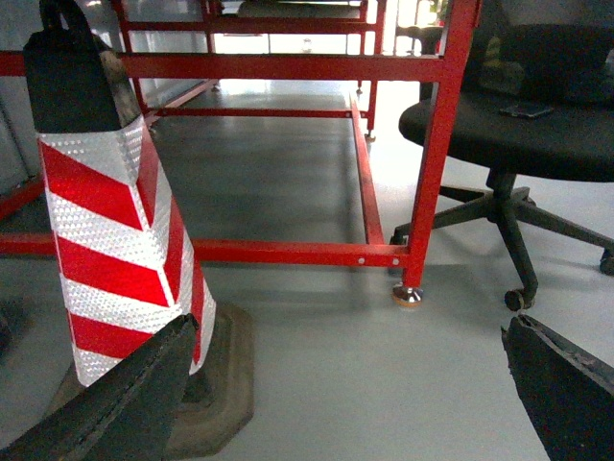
Measured from the camera, the closer of the black office chair at column 518, row 116 and point column 242, row 445 is point column 242, row 445.
Measured from the camera, the closer of point column 386, row 249 and point column 125, row 302 is point column 125, row 302.
Measured from the camera, the closer of point column 329, row 279 and point column 117, row 88 is point column 117, row 88.
Measured from the camera, the closer of point column 509, row 206 and point column 85, row 201 is point column 85, row 201.
